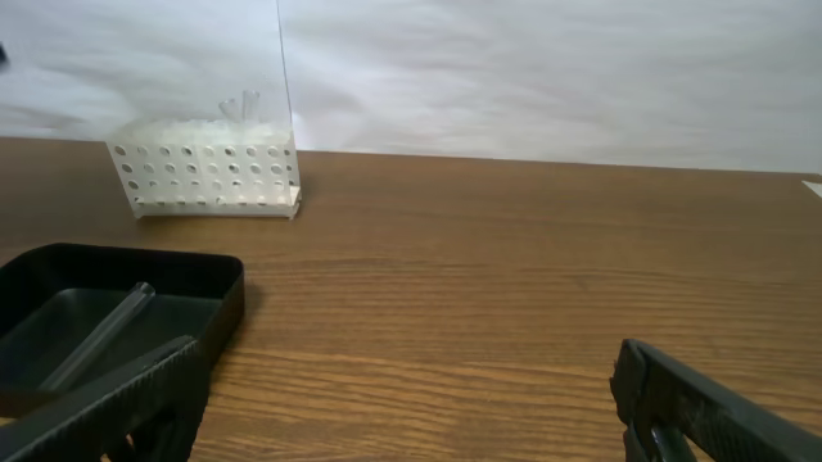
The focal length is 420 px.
the black tray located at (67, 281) fingertip range (mm):
389
